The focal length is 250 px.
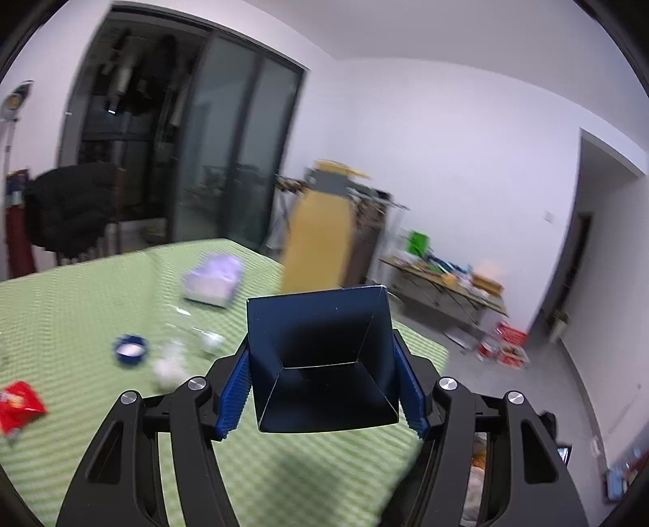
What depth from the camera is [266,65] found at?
71.35 inches

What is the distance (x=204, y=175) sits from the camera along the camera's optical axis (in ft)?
6.428

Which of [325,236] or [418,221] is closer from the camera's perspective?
[325,236]

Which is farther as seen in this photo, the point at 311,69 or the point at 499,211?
the point at 311,69

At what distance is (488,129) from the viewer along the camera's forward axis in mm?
1645

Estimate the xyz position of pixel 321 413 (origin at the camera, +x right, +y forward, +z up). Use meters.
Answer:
(0.000, 0.090, -0.057)

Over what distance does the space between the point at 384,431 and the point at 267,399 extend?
0.262 m

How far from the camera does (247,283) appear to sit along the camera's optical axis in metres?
0.581

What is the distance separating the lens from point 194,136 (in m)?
1.699

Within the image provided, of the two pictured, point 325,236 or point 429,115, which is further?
point 429,115

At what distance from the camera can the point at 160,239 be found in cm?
239.2

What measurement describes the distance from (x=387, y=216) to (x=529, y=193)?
1472 mm

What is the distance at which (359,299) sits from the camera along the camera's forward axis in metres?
0.105

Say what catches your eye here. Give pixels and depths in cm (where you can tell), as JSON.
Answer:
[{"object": "dark blue open box", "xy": [320, 360], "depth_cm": 9.7}, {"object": "red wrapper", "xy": [17, 407]}, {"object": "blue cap", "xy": [130, 350], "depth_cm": 26.9}]

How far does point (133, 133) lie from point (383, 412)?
375.7cm

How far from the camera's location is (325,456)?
0.229 metres

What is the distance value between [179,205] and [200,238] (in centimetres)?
42.0

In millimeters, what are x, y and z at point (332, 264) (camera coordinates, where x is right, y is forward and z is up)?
(24, 512, 17)
